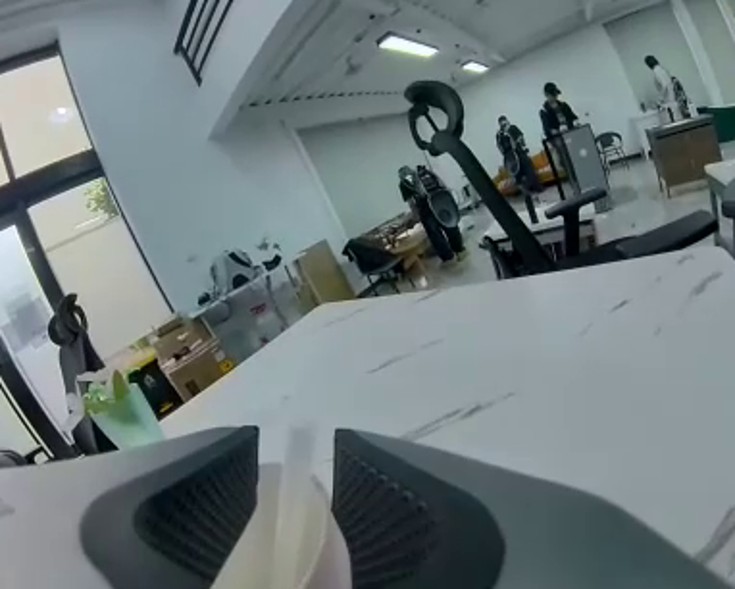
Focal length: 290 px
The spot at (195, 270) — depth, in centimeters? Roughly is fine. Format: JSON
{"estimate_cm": 248}
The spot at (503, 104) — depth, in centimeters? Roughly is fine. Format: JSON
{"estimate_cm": 438}
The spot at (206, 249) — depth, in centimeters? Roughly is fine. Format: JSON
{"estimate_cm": 256}
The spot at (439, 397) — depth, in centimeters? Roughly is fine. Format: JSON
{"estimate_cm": 28}
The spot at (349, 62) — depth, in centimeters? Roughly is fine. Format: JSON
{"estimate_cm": 246}
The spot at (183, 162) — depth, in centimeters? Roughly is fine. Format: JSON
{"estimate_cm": 241}
